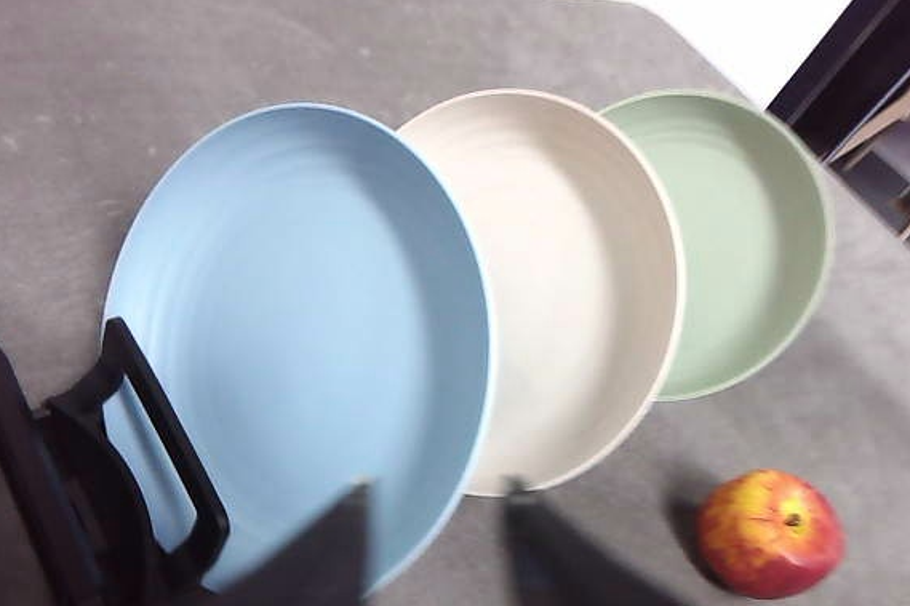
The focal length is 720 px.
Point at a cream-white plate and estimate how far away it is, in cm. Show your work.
Position in the image: (566, 213)
Endpoints: (521, 92), (592, 464)
Apparent size = sqrt((592 - 521)^2 + (464 - 92)^2) = 379 px
Physical size: about 17.9 cm
Distance from the camera = focal length * physical size / apparent size = 720 * 17.9 / 379 = 34.0 cm
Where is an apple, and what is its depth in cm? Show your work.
Position in the image: (770, 530)
Endpoints: (709, 564), (829, 504)
Apparent size = sqrt((829 - 709)^2 + (564 - 504)^2) = 134 px
Physical size: about 7.7 cm
Distance from the camera = focal length * physical size / apparent size = 720 * 7.7 / 134 = 41.4 cm
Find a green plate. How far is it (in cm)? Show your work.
Position in the image: (738, 176)
Endpoints: (701, 92), (757, 370)
Apparent size = sqrt((757 - 701)^2 + (370 - 92)^2) = 284 px
Physical size: about 17.9 cm
Distance from the camera = focal length * physical size / apparent size = 720 * 17.9 / 284 = 45.4 cm
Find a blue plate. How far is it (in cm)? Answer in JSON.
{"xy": [296, 285], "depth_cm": 30.9}
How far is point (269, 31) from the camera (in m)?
0.617
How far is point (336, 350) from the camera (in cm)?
29.9
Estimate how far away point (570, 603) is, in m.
0.092
